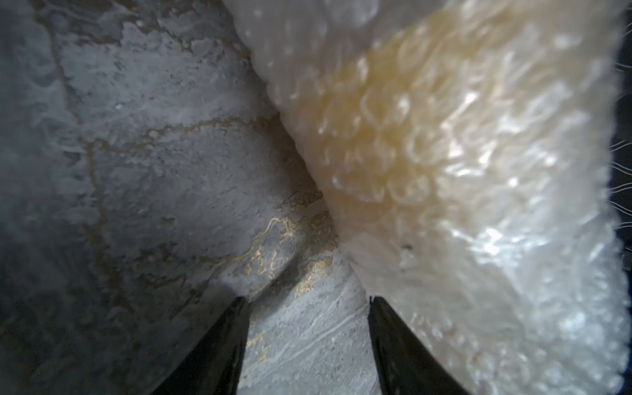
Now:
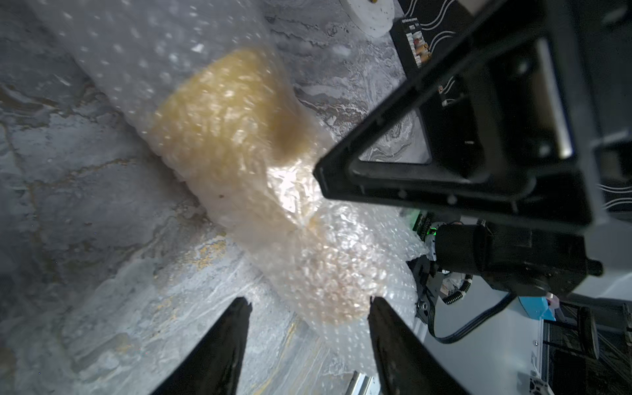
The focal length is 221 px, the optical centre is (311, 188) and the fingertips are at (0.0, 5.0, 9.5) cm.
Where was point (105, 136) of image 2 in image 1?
[200, 78]
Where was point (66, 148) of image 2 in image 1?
[145, 89]
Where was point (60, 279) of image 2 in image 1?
[126, 302]
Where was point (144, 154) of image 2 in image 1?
[251, 117]
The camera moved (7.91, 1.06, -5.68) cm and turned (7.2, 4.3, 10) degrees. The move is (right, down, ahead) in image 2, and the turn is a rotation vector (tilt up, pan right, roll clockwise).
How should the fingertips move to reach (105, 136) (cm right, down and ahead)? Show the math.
Same point in image 1: (200, 78)
Lens distortion: small
With the camera's turn undone = (200, 78) rotated by (-7.2, -4.3, -10) degrees = (169, 129)
Shift in x = 169 − 105 = 64 px
Pixels from centre = 169 − 311 = -142 px
Depth = (focal length × move right − pixels from centre × move ahead) ÷ shift = (221 × 7.91 − (-142) × (-5.68)) ÷ 64 = (1748.11 − 806.56) ÷ 64 = 941.55 ÷ 64 = 14.7 cm
Right of the camera ≈ -13.8 cm
Down from the camera ≈ -3.2 cm
Offset = (right, down, depth) − fingertips = (-13.8, -3.2, 14.7) − (0.0, 5.0, 9.5) = (-13.8, -8.2, 5.2) cm
Between the fingers? no
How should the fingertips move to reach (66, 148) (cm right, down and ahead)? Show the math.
Same point in image 1: (145, 89)
Lens distortion: small
With the camera's turn undone = (145, 89) rotated by (-7.2, -4.3, -10) degrees = (112, 147)
Shift in x = 112 − 66 = 46 px
Pixels from centre = 112 − 311 = -199 px
Depth = (focal length × move right − pixels from centre × move ahead) ÷ shift = (221 × 7.91 − (-199) × (-5.68)) ÷ 46 = (1748.11 − 1130.32) ÷ 46 = 617.79 ÷ 46 = 13.4 cm
Right of the camera = (x − centre x) × depth ÷ focal length = (66 − 311) × 13.4 ÷ 221 = -14.9 cm
Down from the camera = (y − centre y) × depth ÷ focal length = (148 − 188) × 13.4 ÷ 221 = -2.4 cm
Offset = (right, down, depth) − fingertips = (-14.9, -2.4, 13.4) − (0.0, 5.0, 9.5) = (-14.9, -7.4, 3.9) cm
Between the fingers? no
